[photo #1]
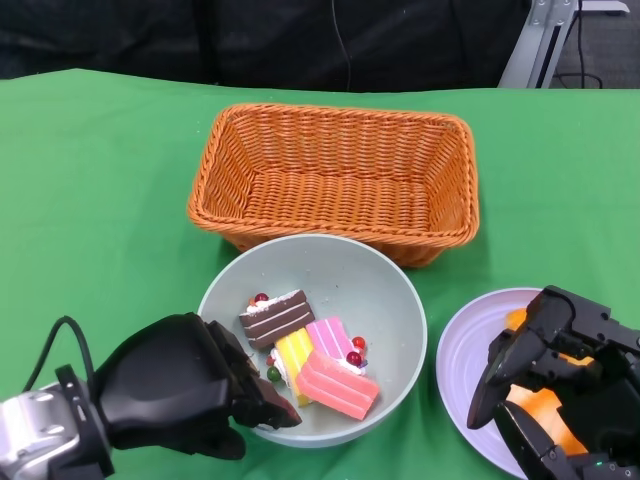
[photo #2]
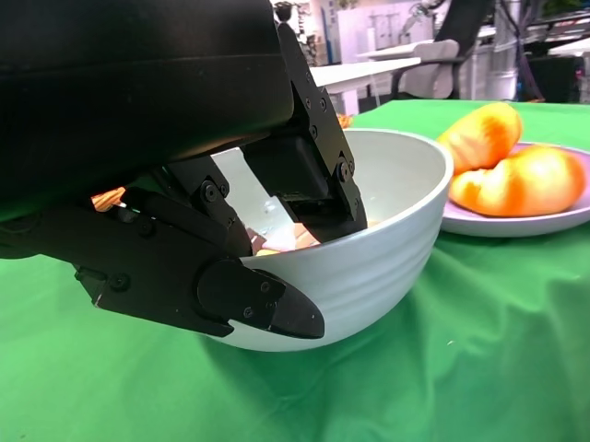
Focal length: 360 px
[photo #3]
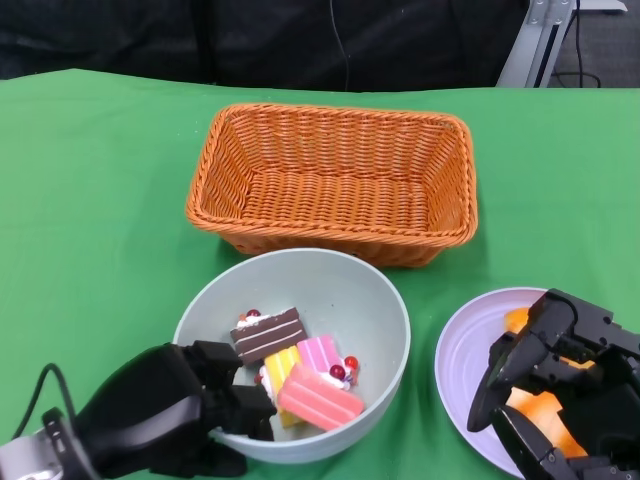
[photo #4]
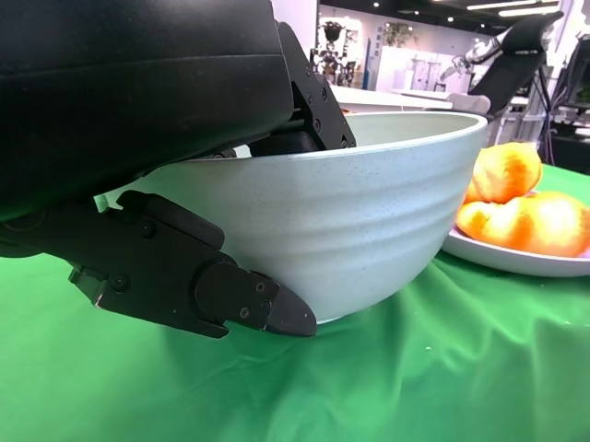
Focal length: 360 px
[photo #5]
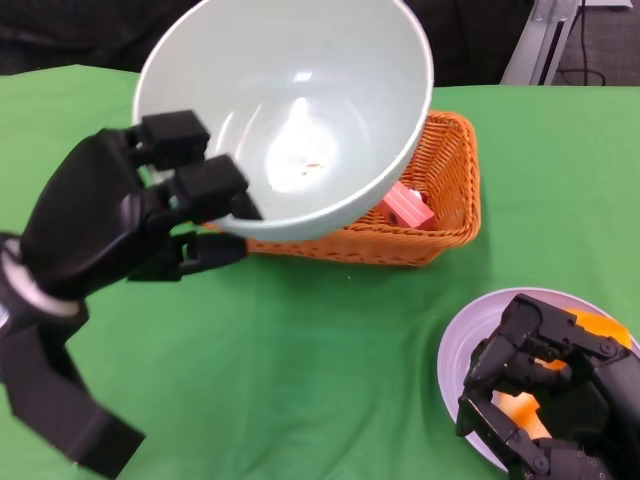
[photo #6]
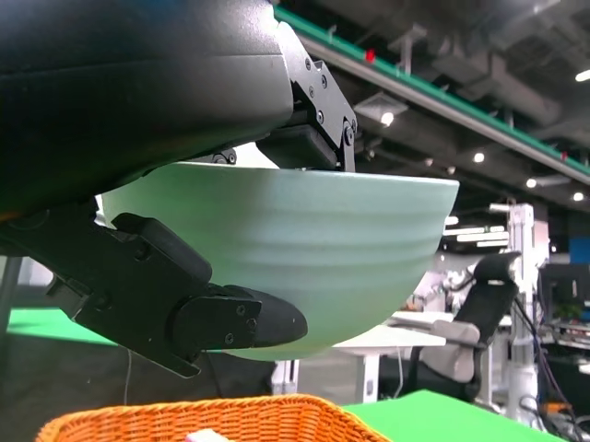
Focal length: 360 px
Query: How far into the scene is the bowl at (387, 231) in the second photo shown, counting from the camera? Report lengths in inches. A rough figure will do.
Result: 6 inches
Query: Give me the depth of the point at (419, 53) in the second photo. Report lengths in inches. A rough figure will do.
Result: 73 inches
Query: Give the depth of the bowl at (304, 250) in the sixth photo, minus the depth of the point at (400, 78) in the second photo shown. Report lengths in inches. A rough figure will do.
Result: -71 inches
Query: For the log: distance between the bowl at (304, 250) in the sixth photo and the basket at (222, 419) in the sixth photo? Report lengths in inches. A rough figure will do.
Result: 14 inches
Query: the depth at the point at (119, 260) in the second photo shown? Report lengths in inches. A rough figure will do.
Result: 3 inches
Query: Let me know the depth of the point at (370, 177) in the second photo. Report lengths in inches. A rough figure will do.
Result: 12 inches
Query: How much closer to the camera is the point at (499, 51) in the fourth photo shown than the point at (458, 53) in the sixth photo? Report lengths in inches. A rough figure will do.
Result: 51 inches
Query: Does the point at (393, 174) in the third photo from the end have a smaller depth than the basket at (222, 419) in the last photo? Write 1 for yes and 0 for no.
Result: 1
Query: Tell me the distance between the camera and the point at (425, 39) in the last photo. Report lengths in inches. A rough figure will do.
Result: 127 inches
